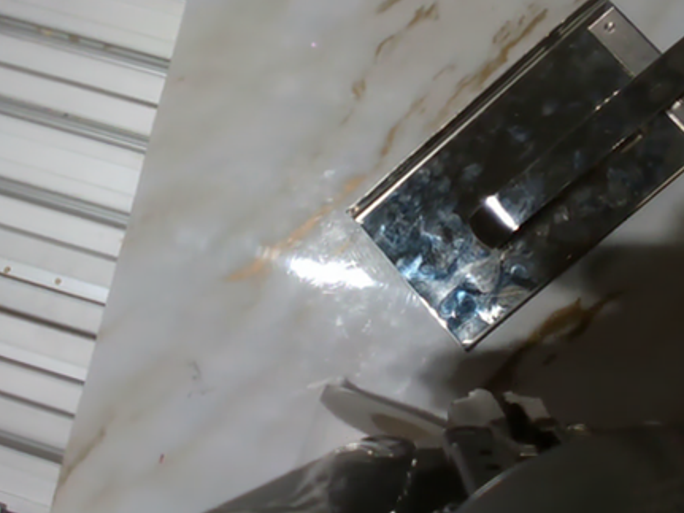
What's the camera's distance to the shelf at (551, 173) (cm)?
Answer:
31cm
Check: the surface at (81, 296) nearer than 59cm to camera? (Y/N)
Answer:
Y
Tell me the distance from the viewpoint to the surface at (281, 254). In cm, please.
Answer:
40cm
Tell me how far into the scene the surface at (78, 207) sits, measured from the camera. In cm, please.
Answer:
42cm
